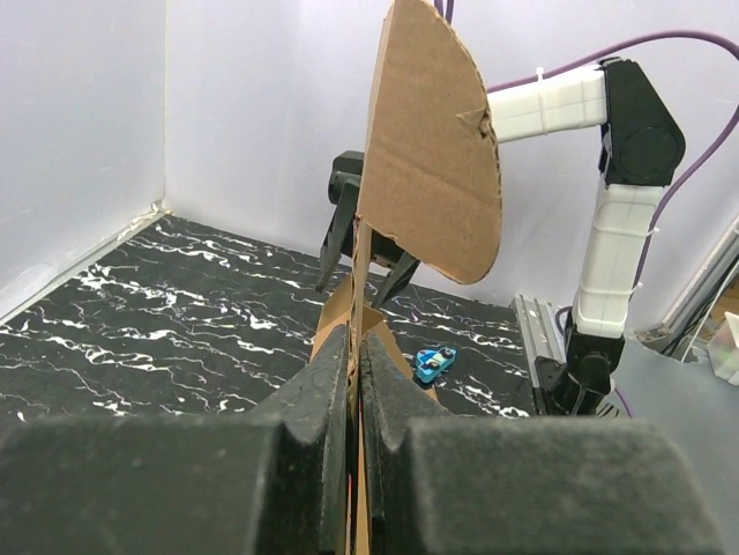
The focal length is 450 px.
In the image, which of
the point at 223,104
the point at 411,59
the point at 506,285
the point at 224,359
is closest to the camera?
the point at 411,59

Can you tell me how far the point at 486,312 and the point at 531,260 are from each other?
0.139 m

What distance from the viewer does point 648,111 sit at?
0.432 m

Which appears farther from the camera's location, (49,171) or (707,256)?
(707,256)

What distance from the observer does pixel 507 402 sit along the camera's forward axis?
2.099 ft

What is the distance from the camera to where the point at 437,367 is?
644 millimetres

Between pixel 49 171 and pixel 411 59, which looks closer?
pixel 411 59

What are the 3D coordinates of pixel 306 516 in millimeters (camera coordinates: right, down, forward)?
(-6, 27, 51)

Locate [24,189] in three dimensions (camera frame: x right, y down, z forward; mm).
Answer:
(-446, -121, 592)

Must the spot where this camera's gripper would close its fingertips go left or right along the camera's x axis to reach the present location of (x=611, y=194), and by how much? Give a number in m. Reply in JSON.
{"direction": "right", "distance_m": 0.271}

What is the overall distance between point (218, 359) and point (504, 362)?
431 millimetres

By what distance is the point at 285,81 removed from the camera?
2.565 ft

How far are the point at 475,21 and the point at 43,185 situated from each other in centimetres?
67.2

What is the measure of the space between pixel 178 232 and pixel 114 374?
0.363 meters

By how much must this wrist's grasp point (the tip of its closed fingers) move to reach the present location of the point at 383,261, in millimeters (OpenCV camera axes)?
(29, -41, 389)

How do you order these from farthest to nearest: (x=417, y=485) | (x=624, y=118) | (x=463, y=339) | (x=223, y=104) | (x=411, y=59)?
1. (x=223, y=104)
2. (x=463, y=339)
3. (x=624, y=118)
4. (x=411, y=59)
5. (x=417, y=485)

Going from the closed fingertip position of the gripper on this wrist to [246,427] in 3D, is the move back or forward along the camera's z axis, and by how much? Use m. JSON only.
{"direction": "back", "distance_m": 0.116}

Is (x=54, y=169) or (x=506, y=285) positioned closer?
(x=54, y=169)

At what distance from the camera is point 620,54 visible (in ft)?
2.197

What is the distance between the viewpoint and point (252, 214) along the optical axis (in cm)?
91.5

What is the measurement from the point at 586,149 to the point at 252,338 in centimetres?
61.4

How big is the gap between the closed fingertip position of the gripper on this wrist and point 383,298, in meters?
0.339

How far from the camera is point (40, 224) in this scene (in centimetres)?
63.5

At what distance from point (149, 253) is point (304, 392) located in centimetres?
75.8

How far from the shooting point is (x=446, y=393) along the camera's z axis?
2.065ft

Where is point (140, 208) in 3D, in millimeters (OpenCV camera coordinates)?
(-428, -139, 872)

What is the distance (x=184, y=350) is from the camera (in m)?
0.591
